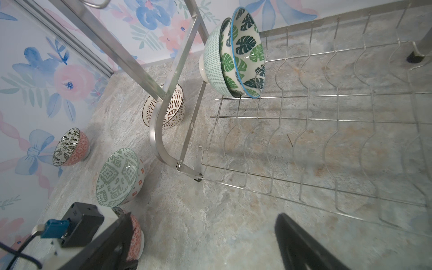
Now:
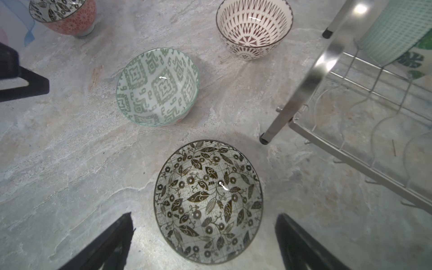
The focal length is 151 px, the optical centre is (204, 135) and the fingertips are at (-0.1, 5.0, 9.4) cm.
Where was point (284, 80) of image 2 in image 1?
[203, 126]
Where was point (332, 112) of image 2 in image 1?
[239, 133]
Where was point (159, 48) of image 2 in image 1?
[118, 150]
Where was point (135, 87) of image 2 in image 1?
[110, 181]
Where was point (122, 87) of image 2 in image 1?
[100, 187]
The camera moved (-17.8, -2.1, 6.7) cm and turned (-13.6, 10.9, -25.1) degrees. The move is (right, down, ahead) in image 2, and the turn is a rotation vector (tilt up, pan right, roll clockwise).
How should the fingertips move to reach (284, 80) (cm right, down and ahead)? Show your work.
Same point in image 1: (203, 126)
Lens distortion: small
Corrected for the turn = (203, 126) rotated by (13.6, -10.9, 25.1) degrees = (186, 83)
Shift in x = 186 - 284 = -98 px
Pixels from centre = 186 - 204 = -18 px
Depth = (focal length * move right - pixels from centre * move ahead) / shift = (151 * (-17.8) - (-18) * 6.7) / (-98) = (-2687.8 - (-120.6)) / (-98) = -2567.2 / (-98) = 26.2 cm
Right of the camera ≈ 14.0 cm
Down from the camera ≈ -8.8 cm
From the fingertips = (right, down, depth) - fingertips = (14.0, -8.8, 26.2) - (-0.1, 5.0, 9.4) = (14.1, -13.8, 16.8) cm
If I closed now, would that point be between the fingertips? no
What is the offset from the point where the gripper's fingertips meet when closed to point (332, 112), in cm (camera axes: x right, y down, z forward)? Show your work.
Same point in image 1: (239, 133)
Lens distortion: small
Corrected for the turn = (239, 133) rotated by (13.6, -10.9, 25.1) degrees = (216, 107)
Shift in x = 216 - 332 = -116 px
Pixels from centre = 216 - 204 = 12 px
Depth = (focal length * move right - pixels from centre * move ahead) / shift = (151 * (-17.8) - 12 * 6.7) / (-116) = (-2687.8 - 80.4) / (-116) = -2768.2 / (-116) = 23.9 cm
Right of the camera ≈ 20.3 cm
Down from the camera ≈ -3.4 cm
From the fingertips = (right, down, depth) - fingertips = (20.3, -3.4, 23.9) - (-0.1, 5.0, 9.4) = (20.4, -8.4, 14.5) cm
If I closed now, would that point be between the fingertips? no
